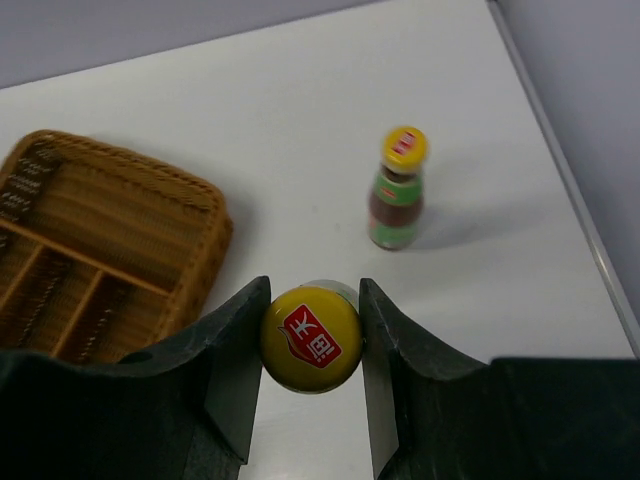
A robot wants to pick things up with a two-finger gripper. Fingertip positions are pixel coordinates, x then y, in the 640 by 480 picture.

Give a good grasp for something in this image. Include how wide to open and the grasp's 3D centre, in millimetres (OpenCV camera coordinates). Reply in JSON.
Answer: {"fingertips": [[365, 169], [435, 178]], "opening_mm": 54, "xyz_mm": [55, -49, 301]}

